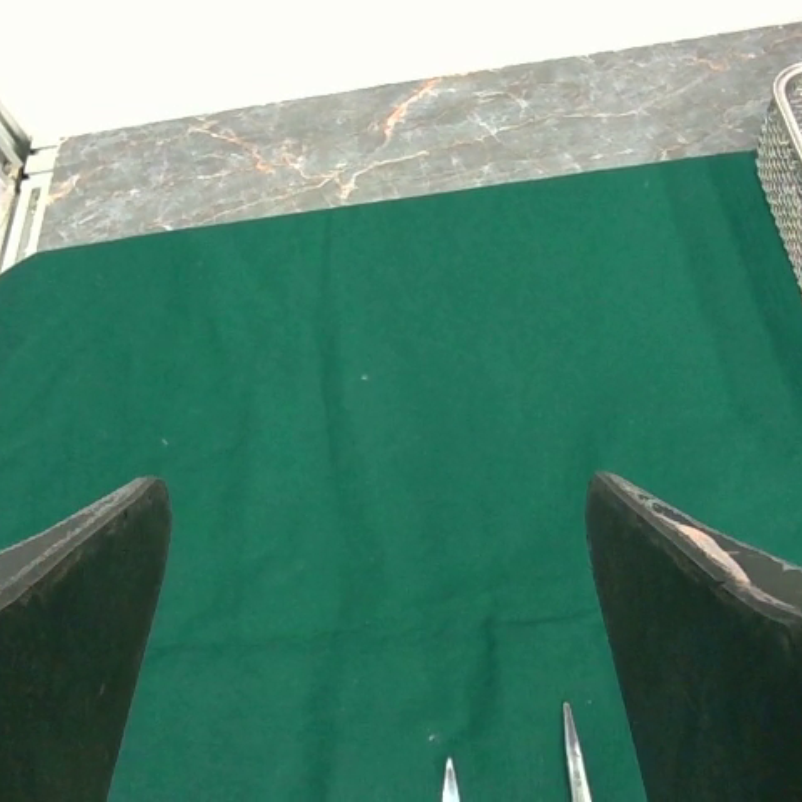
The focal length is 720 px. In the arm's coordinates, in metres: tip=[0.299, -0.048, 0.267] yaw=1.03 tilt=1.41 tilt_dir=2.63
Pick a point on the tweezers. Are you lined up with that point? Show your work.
Tweezers: pixel (572, 734)
Where the gripper would land if it went straight down: (447, 687)
Error right in the image ≈ 0.059 m
Error up in the image ≈ -0.023 m
Image right, in the arm's axes = (cos(yaw), sin(yaw)) = (cos(1.03), sin(1.03)) = (0.515, 0.857)
Image up, in the arm's axes = (-sin(yaw), cos(yaw)) = (-0.857, 0.515)
Move = error right * image right + error up * image up = 0.059 * (0.515, 0.857) + (-0.023) * (-0.857, 0.515) = (0.050, 0.039) m
Target = tip + move = (0.299, -0.048) + (0.050, 0.039) = (0.349, -0.009) m
Length of the move = sqrt(0.050^2 + 0.039^2) = 0.063 m
Lined up (within 0.02 m)? 0.063 >= 0.02, so no
